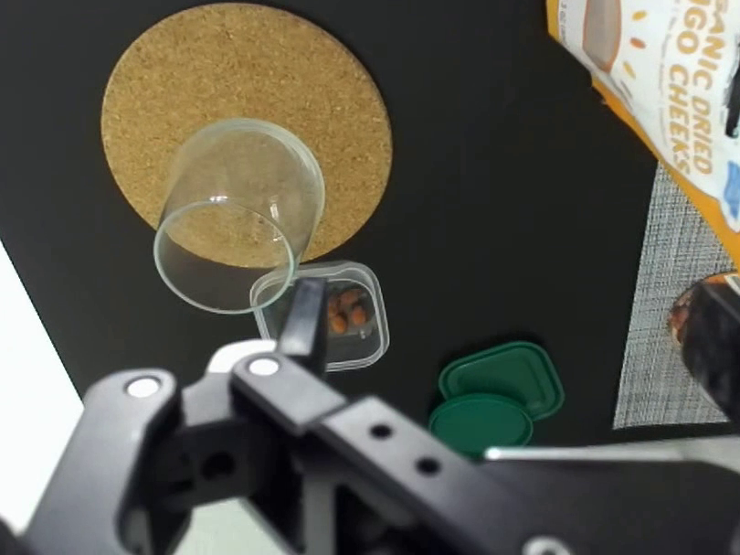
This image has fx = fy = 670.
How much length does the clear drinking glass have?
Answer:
approx. 0.124 m
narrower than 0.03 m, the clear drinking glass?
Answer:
no
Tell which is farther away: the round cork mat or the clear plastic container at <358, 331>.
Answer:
the clear plastic container
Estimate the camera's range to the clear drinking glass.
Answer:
approx. 0.339 m
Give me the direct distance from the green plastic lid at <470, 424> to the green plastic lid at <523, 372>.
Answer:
approx. 0.067 m
